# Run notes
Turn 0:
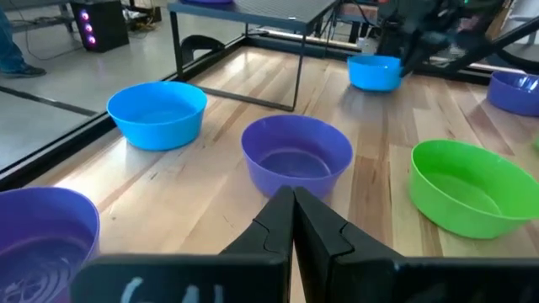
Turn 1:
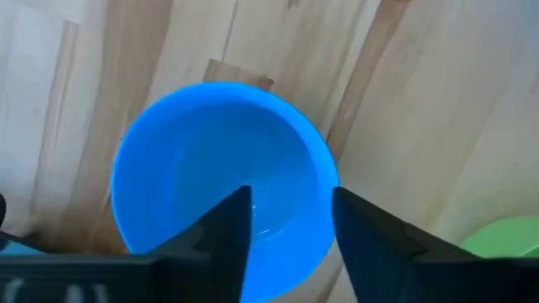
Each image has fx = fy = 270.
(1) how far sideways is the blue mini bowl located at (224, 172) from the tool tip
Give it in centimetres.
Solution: left: 3.8cm
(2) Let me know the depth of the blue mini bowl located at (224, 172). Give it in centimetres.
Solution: 16.2cm
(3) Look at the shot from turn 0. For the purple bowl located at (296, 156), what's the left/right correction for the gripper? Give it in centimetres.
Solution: right: 2.0cm
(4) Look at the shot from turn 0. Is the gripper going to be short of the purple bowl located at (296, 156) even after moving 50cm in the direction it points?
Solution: no
